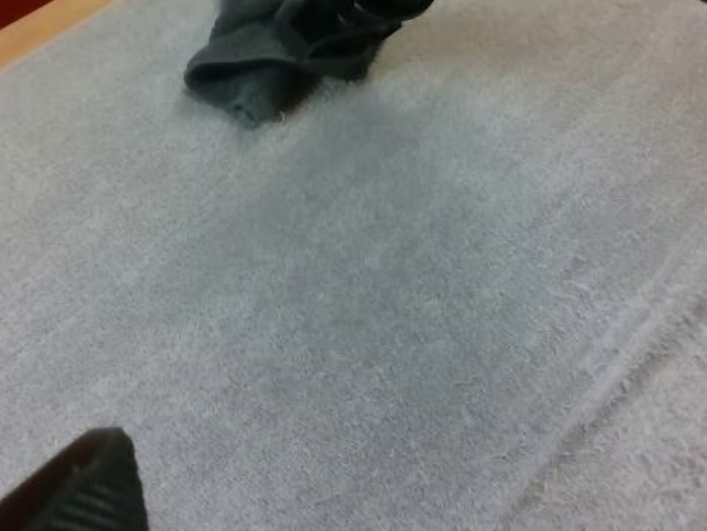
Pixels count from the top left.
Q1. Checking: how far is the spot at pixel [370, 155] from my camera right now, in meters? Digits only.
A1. 0.564

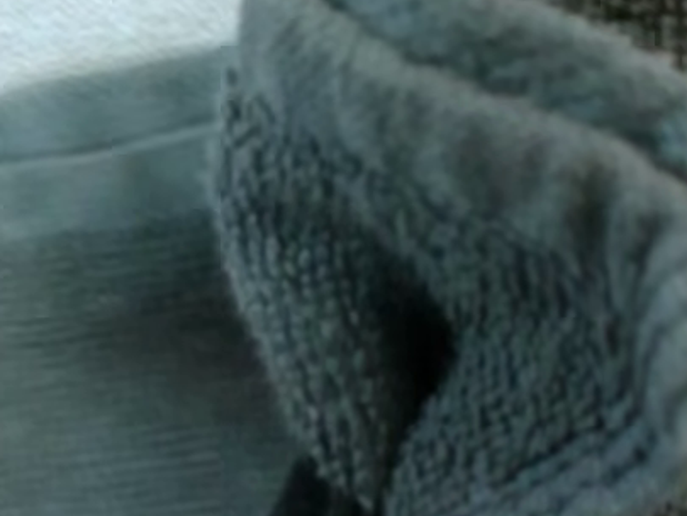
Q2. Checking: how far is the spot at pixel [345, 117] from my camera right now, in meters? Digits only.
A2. 0.110

